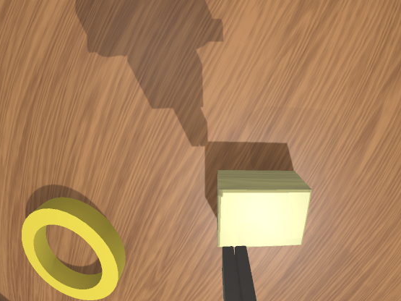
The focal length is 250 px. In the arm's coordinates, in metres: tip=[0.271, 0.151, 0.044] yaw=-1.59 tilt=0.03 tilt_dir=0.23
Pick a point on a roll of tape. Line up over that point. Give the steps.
Roll of tape: at (87, 229)
Going straight down, the gripper lands at: (229, 218)
Gap right in the image ≈ -0.114 m
Gap up in the image ≈ -0.022 m
Image right, in the arm's axes = (cos(yaw), sin(yaw)) = (cos(-1.59), sin(-1.59)) = (-0.019, -1.000)
Image up, in the arm's axes = (-sin(yaw), cos(yaw)) = (1.000, -0.019)
Move = gap right · image right + gap up · image up = -0.114 · (-0.019, -1.000) + (-0.022) · (1.000, -0.019) = (-0.020, 0.114) m
New position = tip + move = (0.271, 0.151) + (-0.020, 0.114) = (0.251, 0.265) m
Length of the move = √((-0.020)² + 0.114²) = 0.116 m
Already lined up (within 0.02 m)? 0.116 ≥ 0.02, so no
